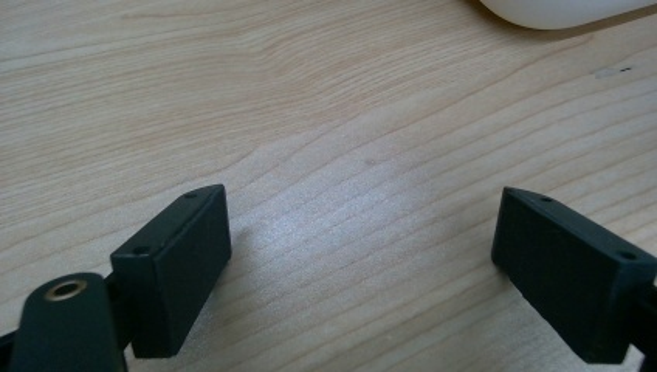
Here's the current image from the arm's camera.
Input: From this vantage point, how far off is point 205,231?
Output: approximately 8.0cm
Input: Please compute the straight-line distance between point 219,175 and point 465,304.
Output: approximately 8.9cm
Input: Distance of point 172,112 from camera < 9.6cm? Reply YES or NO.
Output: NO
